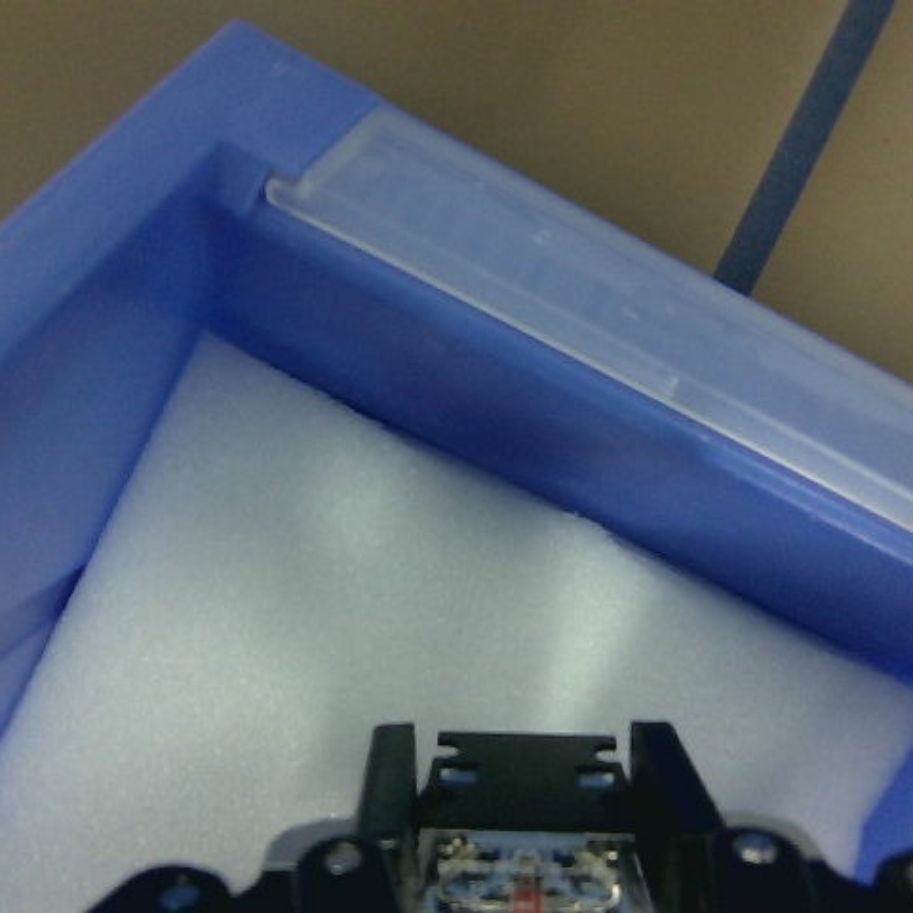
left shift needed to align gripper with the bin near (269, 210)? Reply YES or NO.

YES.

